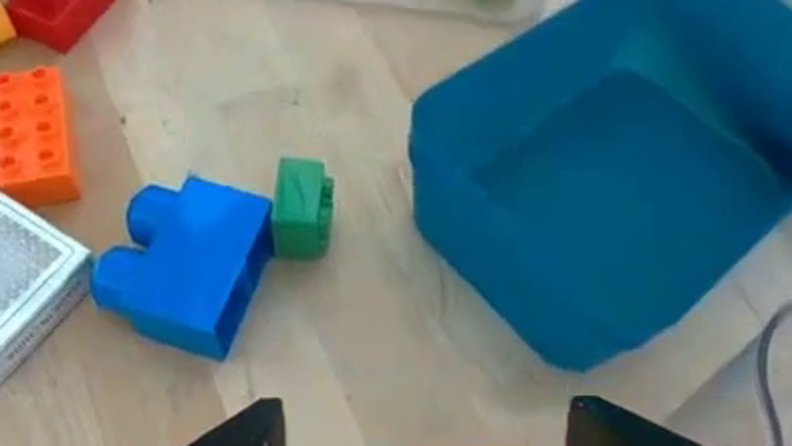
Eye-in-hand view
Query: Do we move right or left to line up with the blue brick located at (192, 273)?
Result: In this image, the blue brick located at (192, 273) sits on the gripper's left.
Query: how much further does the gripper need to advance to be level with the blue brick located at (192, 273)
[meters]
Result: The forward offset of the blue brick located at (192, 273) from the gripper's fingertips along the approach axis is 0.145 meters.
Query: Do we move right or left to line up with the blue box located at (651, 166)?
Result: Horizontally, the blue box located at (651, 166) is offset from the gripper to the right.
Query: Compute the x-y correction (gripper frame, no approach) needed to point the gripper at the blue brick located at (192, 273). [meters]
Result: Aligning the claw with the blue brick located at (192, 273) in the tool frame takes 0.077 meters to the left and 0.021 meters down.
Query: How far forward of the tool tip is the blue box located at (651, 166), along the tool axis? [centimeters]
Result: The axial distance from the jaws to the blue box located at (651, 166) is 24.0 centimeters.
